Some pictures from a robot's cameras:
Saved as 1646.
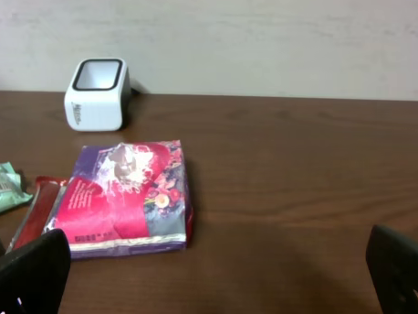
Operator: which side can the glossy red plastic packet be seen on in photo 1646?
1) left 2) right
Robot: 1)
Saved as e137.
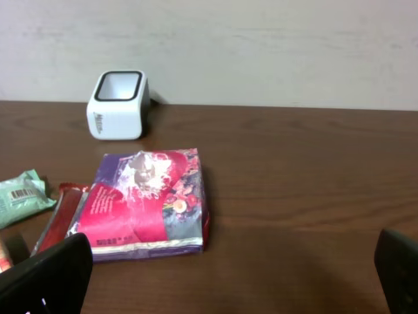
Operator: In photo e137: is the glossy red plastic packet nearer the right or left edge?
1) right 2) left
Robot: 2)
